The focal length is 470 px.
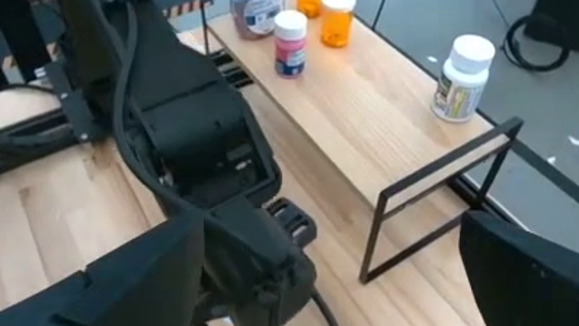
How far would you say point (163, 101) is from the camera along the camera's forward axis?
11.47 inches

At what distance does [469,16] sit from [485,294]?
8.737ft

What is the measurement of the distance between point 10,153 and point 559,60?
2.253m

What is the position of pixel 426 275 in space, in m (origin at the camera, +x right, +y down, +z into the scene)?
(0.173, 0.141, 0.598)

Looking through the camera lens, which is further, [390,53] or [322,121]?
[390,53]

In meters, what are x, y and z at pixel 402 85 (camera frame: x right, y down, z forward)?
(0.145, -0.101, 0.605)

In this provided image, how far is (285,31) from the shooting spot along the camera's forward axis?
1.885 feet

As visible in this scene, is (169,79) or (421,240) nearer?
(169,79)

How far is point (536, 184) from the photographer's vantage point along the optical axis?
174.0 cm

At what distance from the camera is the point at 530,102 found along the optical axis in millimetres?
2034

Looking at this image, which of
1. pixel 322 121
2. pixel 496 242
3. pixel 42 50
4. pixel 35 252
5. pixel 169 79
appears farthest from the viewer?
pixel 42 50

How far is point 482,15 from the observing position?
2476 mm

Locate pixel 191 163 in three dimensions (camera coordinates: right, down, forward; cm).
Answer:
(-6.1, 0.0, 29.6)

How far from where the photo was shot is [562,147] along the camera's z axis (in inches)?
73.38

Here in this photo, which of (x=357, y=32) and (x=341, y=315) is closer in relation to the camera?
(x=341, y=315)

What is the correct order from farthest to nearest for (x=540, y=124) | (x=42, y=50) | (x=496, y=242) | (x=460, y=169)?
1. (x=540, y=124)
2. (x=42, y=50)
3. (x=460, y=169)
4. (x=496, y=242)

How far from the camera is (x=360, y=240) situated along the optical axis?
628 millimetres

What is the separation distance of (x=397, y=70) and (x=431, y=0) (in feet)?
7.203

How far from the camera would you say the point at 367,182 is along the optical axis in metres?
0.502

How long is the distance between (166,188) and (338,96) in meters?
0.339

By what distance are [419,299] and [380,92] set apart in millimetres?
259

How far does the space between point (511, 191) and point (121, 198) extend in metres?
1.484

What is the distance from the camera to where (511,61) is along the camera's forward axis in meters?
2.214
